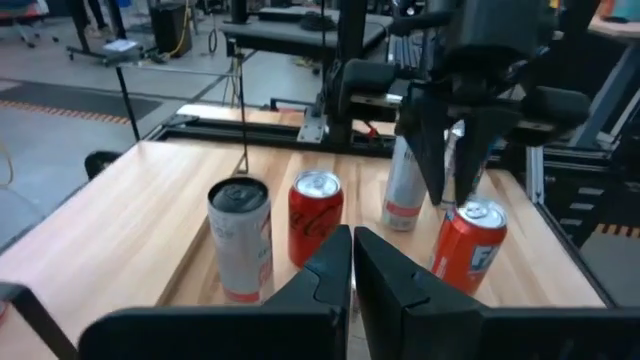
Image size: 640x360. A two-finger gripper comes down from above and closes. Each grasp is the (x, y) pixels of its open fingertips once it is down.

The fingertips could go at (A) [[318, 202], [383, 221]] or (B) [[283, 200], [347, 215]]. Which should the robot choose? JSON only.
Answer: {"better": "B", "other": "finger_hits_object"}

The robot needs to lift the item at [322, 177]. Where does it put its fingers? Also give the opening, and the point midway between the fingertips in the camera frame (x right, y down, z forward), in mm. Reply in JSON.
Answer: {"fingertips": [[279, 202], [351, 207]], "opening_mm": 85, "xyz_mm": [-9, 26, 388]}

